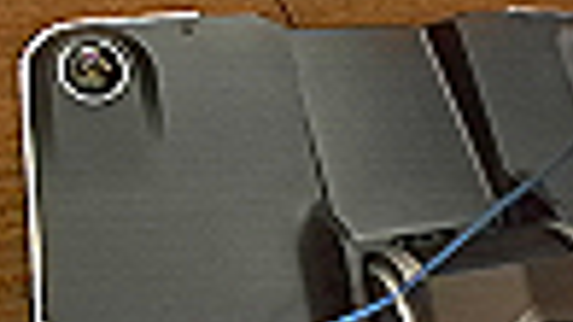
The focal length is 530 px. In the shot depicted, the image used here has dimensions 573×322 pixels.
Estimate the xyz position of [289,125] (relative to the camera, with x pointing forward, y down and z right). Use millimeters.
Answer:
(461, -30, 3)

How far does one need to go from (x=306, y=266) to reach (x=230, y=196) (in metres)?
0.083

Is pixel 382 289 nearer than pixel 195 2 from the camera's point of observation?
Yes

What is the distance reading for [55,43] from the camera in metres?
0.438

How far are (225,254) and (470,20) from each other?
36.1 centimetres

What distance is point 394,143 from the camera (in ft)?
1.685

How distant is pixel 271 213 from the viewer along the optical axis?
430 millimetres

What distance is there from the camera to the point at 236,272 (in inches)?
16.11

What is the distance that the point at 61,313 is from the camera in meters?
0.383

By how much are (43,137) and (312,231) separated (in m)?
0.219

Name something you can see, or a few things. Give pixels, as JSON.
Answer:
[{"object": "thin blue cable", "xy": [488, 213]}]

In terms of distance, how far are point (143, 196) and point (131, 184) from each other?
0.042 feet

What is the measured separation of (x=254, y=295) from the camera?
40.4cm

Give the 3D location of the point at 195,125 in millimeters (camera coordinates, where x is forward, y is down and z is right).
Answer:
(445, -29, -74)

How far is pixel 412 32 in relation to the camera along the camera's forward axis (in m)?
0.582

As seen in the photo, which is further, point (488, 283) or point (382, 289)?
point (382, 289)

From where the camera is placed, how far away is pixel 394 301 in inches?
13.29

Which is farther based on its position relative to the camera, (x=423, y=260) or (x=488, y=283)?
(x=423, y=260)
